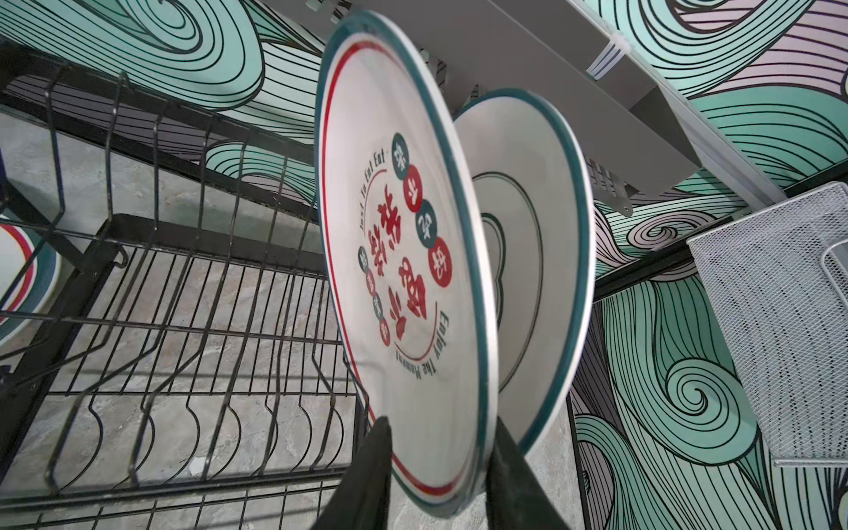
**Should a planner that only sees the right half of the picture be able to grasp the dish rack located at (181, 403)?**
no

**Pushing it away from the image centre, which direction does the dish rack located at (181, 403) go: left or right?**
left

